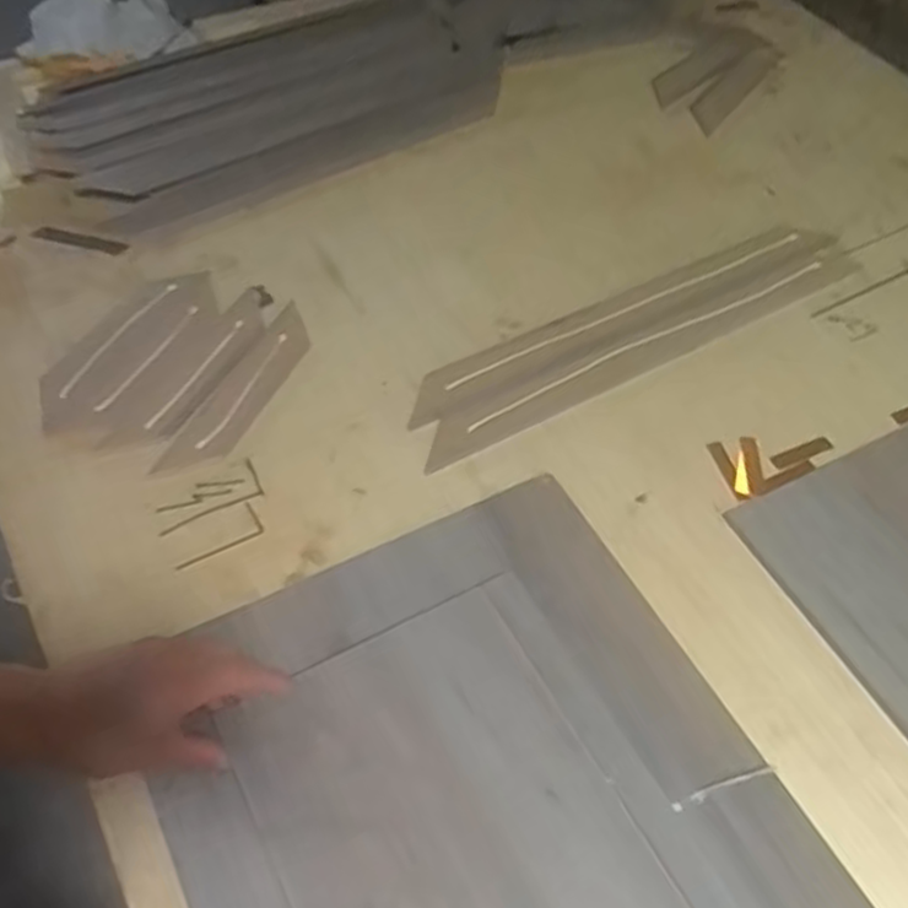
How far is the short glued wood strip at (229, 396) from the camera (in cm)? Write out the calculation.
Edges: (296, 306), (154, 474)
Physical size ≈ 18.9 cm
Size in pixels = √((296 - 154)² + (474 - 306)²) = 220 px
Focal length ≈ 860 px
Distance from the camera = focal length × physical size / size in pixels = 860 × 18.9 / 220 = 73.9 cm
